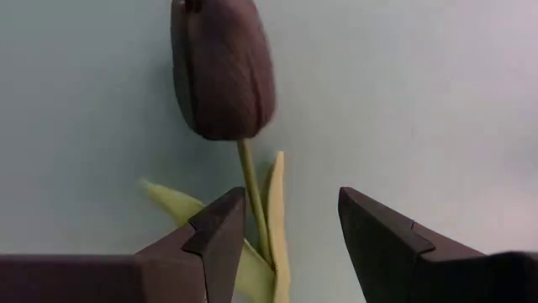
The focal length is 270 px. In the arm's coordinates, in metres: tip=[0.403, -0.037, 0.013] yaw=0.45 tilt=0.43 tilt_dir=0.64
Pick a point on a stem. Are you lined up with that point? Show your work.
Stem: at (245, 156)
Spot straight below the gripper: (276, 186)
Error right in the picture ≈ -0.015 m
Error up in the picture ≈ 0.016 m
Picture right, in the arm's axes = (cos(yaw), sin(yaw)) = (cos(0.45), sin(0.45)) = (0.900, 0.435)
Picture up, in the arm's axes = (-sin(yaw), cos(yaw)) = (-0.435, 0.900)
Move = error right × picture right + error up × picture up = -0.015 × (0.900, 0.435) + 0.016 × (-0.435, 0.900) = (-0.020, 0.008) m
Goal = tip + move = (0.403, -0.037) + (-0.020, 0.008) = (0.383, -0.029) m
Length of the move = √((-0.020)² + 0.008²) = 0.022 m
Lined up (within 0.02 m)? 0.022 ≥ 0.02, so no
